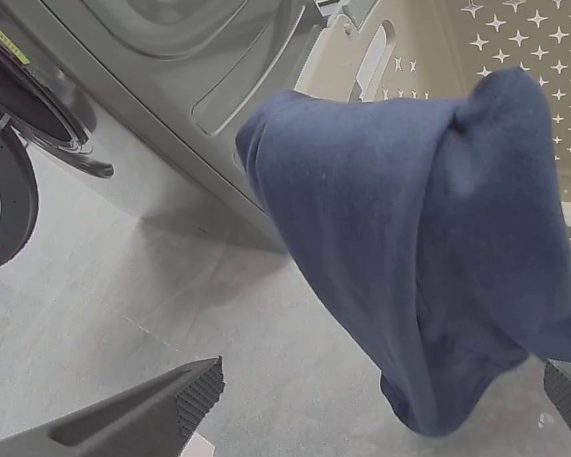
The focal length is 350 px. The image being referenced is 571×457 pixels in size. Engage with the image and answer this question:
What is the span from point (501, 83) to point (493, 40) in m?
0.268

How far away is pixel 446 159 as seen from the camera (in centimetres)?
9.4

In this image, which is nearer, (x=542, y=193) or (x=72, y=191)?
(x=542, y=193)

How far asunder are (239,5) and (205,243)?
1.557 ft

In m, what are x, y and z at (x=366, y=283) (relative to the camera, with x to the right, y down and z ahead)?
(0.030, 0.022, 0.130)

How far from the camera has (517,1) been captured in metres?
0.218

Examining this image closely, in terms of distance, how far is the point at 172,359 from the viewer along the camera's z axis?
2.115 feet

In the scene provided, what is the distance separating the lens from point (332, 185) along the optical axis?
0.119 meters

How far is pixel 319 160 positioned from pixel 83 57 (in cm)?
30.3

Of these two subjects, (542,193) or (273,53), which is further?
(273,53)

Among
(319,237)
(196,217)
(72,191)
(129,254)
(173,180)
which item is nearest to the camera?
(319,237)

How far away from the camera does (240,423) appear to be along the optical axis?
505mm

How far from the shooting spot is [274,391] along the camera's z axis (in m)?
0.497

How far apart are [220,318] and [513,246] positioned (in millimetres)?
582

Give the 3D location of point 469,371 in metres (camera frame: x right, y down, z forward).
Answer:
(0.119, 0.101, 0.205)

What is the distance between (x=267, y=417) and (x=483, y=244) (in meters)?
0.478

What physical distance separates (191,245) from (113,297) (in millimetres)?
279

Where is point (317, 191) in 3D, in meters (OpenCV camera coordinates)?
(0.011, -0.013, 0.124)

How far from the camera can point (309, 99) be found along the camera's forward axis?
0.144m

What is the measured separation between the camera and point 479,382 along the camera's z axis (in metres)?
0.232

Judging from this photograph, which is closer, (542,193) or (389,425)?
(542,193)

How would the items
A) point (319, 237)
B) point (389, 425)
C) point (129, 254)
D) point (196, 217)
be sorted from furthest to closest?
point (129, 254) → point (196, 217) → point (389, 425) → point (319, 237)

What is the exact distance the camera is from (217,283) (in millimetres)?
671
